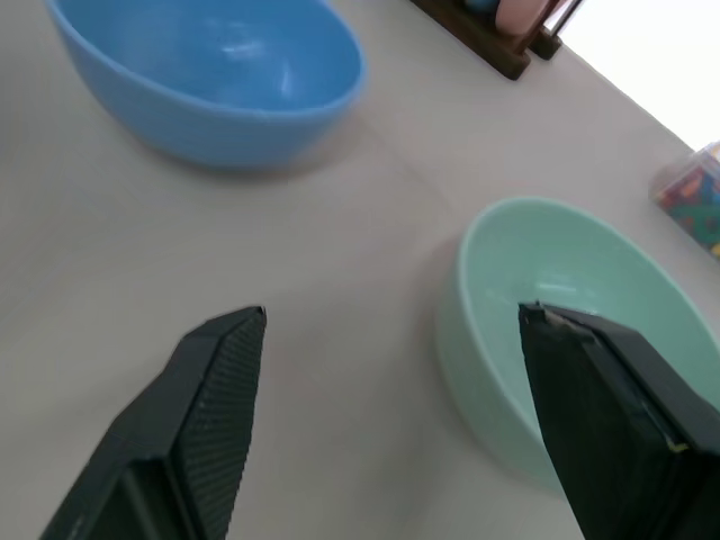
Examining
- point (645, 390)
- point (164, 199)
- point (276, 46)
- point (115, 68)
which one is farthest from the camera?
point (276, 46)

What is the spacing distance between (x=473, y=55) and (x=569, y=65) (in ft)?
0.61

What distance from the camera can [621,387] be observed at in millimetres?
64

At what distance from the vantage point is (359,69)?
242 mm

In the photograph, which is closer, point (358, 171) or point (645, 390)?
point (645, 390)

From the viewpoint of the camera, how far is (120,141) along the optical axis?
21.2 centimetres

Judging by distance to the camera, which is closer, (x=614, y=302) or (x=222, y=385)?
(x=222, y=385)

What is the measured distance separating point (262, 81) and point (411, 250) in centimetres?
13.5

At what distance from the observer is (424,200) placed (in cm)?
27.7

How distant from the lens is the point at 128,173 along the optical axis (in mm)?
203

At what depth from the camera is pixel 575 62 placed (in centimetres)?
56.5

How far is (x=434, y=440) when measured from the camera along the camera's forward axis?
0.18 meters

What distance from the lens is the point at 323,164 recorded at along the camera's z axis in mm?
260

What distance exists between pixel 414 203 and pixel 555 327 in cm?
19.6

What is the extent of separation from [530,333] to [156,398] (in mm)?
72

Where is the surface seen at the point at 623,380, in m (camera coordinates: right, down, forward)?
(0.040, 0.016, 0.065)

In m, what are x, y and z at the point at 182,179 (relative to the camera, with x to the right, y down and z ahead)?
(-0.083, -0.044, 0.214)

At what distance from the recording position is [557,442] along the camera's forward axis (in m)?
0.08

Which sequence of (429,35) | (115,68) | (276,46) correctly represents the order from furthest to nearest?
(429,35) → (276,46) → (115,68)

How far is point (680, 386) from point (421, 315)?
6.28 inches

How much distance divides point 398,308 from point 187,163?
0.419ft

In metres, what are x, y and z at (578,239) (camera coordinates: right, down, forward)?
(0.122, -0.017, 0.241)

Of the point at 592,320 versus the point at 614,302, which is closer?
the point at 592,320
